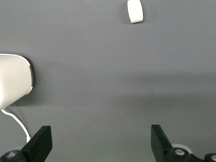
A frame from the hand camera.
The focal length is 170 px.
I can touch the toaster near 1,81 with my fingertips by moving 10 inches to the left, 1 inch up and 10 inches forward.
